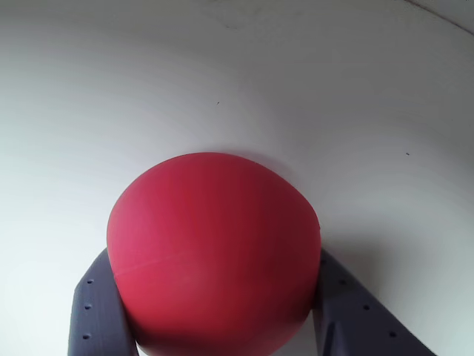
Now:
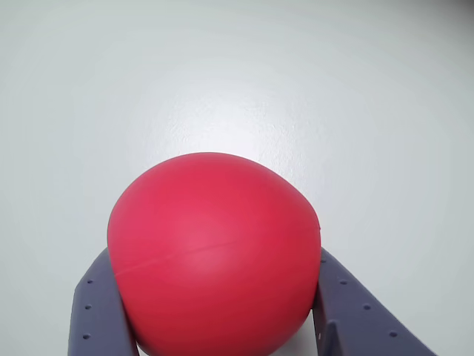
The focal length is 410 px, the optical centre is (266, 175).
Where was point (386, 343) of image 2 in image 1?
on the gripper
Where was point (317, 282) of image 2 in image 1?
on the gripper
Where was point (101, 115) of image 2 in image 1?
out of view
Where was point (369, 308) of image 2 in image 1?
on the gripper
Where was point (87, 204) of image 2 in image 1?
out of view
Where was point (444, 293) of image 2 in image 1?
out of view
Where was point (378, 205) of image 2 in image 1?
out of view
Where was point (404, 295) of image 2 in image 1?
out of view
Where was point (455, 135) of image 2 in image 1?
out of view
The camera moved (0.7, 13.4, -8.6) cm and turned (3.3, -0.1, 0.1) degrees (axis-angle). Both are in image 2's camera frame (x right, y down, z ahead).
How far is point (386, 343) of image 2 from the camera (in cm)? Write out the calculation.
In image 1: it moves with the camera, so can't triangulate
Depth by eye ≈ 7.9 cm
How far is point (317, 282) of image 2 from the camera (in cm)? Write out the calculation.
In image 1: it moves with the camera, so can't triangulate
Depth by eye ≈ 11.1 cm
